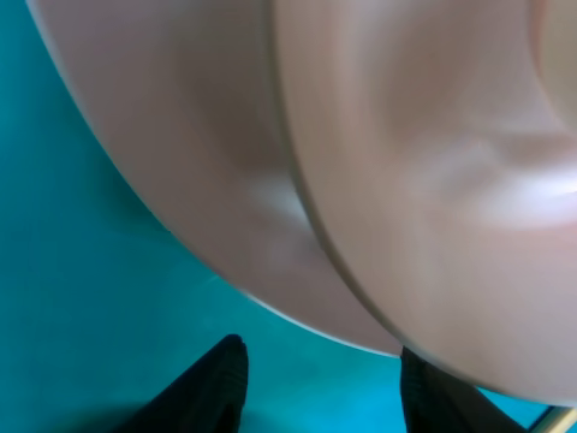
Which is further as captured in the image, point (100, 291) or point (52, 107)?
point (100, 291)

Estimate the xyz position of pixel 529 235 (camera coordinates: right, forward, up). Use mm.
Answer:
(59, 90, -5)

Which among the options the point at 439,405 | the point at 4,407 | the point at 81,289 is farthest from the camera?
the point at 4,407

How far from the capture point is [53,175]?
0.097 meters

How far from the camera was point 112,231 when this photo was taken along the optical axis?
104 mm

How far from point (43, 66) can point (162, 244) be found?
0.154 feet

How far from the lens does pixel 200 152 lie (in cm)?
7.5

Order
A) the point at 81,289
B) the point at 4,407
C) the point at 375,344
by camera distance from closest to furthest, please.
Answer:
the point at 375,344 → the point at 81,289 → the point at 4,407

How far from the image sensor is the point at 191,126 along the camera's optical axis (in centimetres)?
7.4

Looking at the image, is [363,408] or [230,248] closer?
[230,248]

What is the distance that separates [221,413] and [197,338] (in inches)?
1.81

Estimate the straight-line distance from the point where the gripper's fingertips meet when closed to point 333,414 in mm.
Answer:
55

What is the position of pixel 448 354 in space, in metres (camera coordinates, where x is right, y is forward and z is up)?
(0.026, 0.061, -0.023)

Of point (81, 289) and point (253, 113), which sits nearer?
point (253, 113)

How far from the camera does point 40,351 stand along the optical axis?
0.399ft

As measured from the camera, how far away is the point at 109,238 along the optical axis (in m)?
0.105

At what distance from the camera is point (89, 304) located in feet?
0.374

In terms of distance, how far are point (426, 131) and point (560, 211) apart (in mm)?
42

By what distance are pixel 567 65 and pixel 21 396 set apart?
0.176 m

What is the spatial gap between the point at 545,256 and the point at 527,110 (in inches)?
1.35

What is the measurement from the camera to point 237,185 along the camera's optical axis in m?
0.078

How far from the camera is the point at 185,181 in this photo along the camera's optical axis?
75 millimetres

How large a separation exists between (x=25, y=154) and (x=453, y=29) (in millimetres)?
98

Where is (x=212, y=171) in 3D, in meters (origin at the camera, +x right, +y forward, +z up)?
(-0.014, 0.076, 0.009)

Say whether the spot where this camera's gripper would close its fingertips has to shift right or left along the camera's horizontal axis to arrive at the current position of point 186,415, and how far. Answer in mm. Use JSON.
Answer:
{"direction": "left", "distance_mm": 24}

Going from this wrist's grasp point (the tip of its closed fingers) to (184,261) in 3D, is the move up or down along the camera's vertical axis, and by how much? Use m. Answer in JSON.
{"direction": "up", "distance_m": 0.022}

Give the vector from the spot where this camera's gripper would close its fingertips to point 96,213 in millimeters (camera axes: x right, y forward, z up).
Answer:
(-56, 7, 35)
